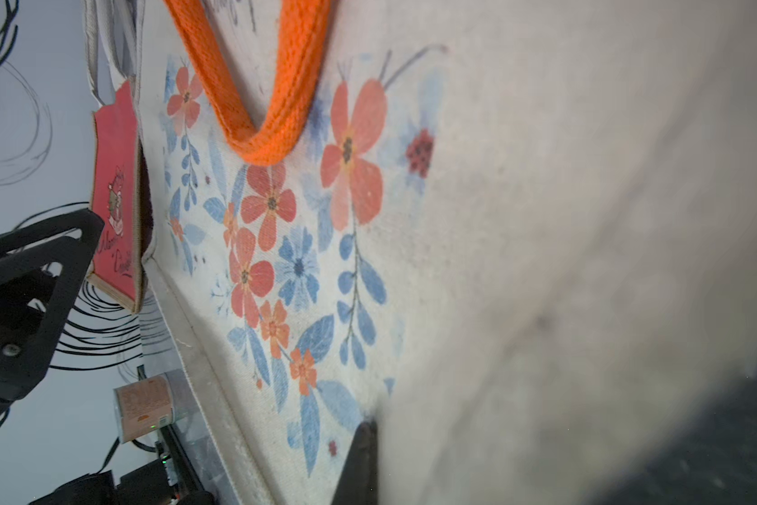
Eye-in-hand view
Along the approach vector, what's the offset from the TCP to the orange handle?
5.7 cm in the pointing direction.
how should u move the fingers to reach the canvas bag near (622, 127) (side, height, depth)
To get to the canvas bag near (622, 127): 3.4 cm to the right, 8.5 cm up and 1.3 cm back.
Operator question: how far should I jog the arm left/right and up/down to center on the orange handle?
Translate 4.9 cm to the left and 7.3 cm up.
